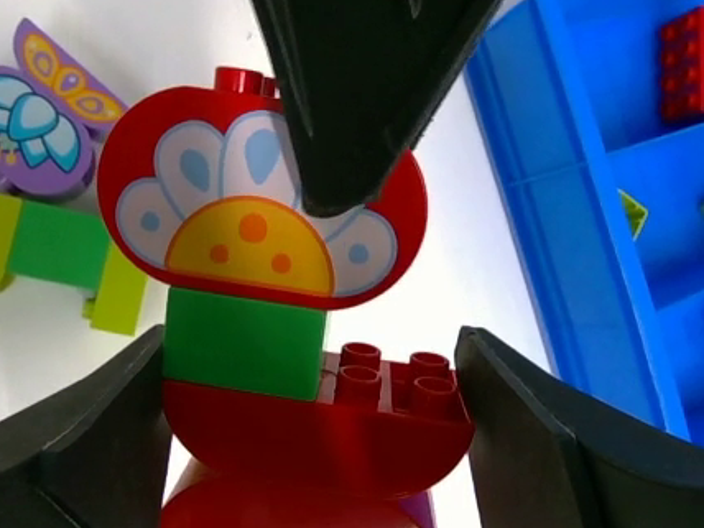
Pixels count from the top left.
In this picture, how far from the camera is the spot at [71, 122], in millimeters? 273 mm.
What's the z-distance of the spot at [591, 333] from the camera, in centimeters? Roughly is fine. 34 cm.
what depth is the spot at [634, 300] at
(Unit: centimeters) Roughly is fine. 29 cm.
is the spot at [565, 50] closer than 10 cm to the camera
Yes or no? No.
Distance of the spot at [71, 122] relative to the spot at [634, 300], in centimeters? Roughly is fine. 26 cm.
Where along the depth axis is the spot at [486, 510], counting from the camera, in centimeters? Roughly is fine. 12 cm.
